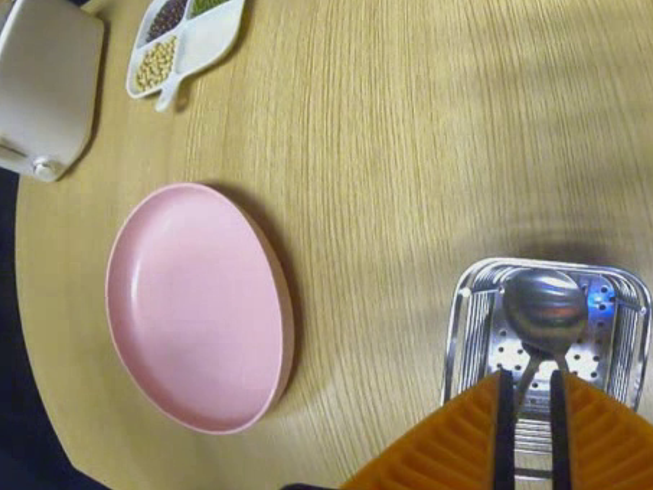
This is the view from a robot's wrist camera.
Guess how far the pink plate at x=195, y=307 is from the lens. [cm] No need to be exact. Close to 37 centimeters.
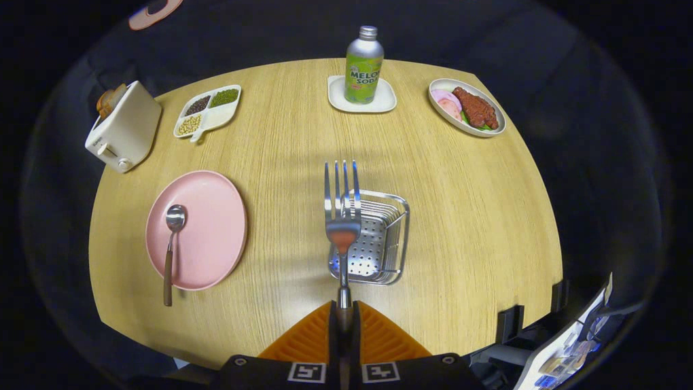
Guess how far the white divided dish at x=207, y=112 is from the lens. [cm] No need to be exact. Close to 39 centimeters.
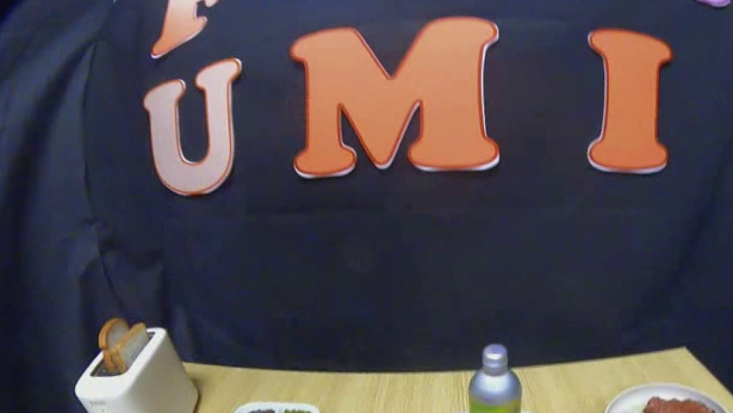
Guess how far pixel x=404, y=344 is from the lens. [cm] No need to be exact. Close to 73 centimeters.
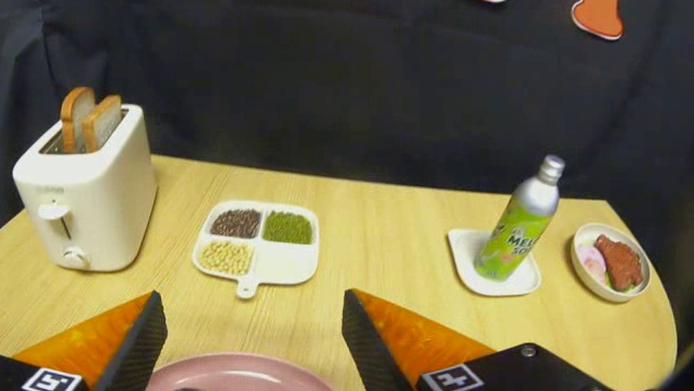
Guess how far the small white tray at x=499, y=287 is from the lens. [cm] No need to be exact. Close to 44 centimeters.
